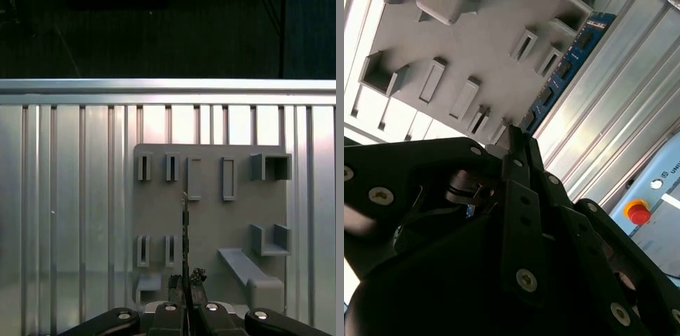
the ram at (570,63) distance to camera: 15.2 cm.
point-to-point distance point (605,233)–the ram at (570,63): 9.1 cm.
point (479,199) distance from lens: 11.5 cm.
